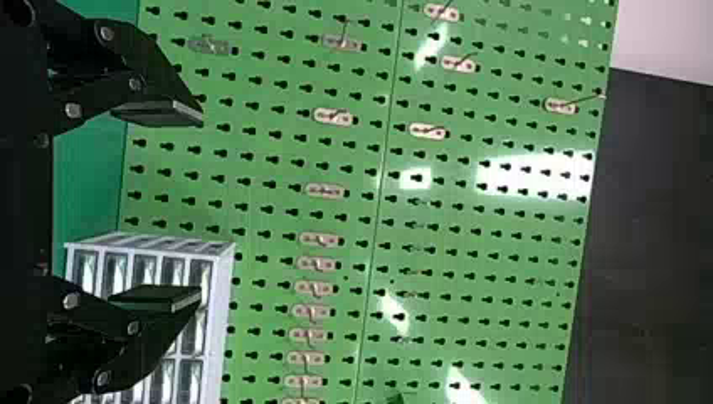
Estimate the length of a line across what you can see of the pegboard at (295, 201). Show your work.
Real size ≈ 99.8 cm
Edges: (123, 201), (587, 201)
Apparent size = 587 - 123 = 464 px
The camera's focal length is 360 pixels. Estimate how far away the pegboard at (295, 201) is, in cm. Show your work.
Depth = focal length · real size / apparent size = 360 · 99.8 / 464 = 77.4 cm
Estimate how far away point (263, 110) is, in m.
0.712
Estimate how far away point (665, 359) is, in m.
0.968
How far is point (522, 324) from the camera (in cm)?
83.2
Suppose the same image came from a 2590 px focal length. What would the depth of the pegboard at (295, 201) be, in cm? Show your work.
Depth = focal length · real size / apparent size = 2590 · 99.8 / 464 = 557.1 cm
